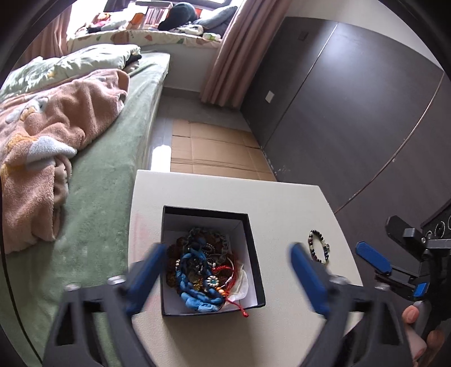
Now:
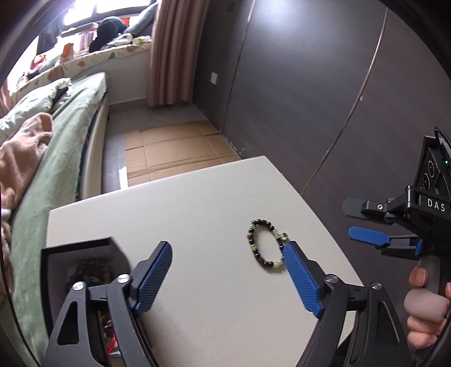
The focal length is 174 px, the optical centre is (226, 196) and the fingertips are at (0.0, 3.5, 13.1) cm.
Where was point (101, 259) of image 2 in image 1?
[213, 230]
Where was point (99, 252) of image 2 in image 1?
[213, 223]
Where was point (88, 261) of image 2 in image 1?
[202, 229]
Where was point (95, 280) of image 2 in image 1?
[210, 246]
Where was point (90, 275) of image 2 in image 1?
[204, 242]
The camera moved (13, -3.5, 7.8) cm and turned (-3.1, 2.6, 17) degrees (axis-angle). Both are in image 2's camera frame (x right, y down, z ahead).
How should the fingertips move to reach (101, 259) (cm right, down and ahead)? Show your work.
Same point in image 1: (213, 230)
Lens distortion: too large to triangulate
Depth ~ 15.1 cm
Right of the camera ~ -14.4 cm
Down from the camera ~ 7.3 cm
From the fingertips = (right, down, depth) - fingertips = (-14.4, 7.3, 15.1) - (0.0, 3.5, 13.1) = (-14.4, 3.8, 2.0) cm
Between the fingers? no
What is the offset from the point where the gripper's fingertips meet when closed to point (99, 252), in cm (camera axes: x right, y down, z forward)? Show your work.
Same point in image 1: (213, 223)
Lens distortion: too large to triangulate
Depth ~ 14.2 cm
Right of the camera ~ -13.6 cm
Down from the camera ~ 5.9 cm
From the fingertips = (right, down, depth) - fingertips = (-13.6, 5.9, 14.2) - (0.0, 3.5, 13.1) = (-13.6, 2.4, 1.1) cm
Between the fingers? no
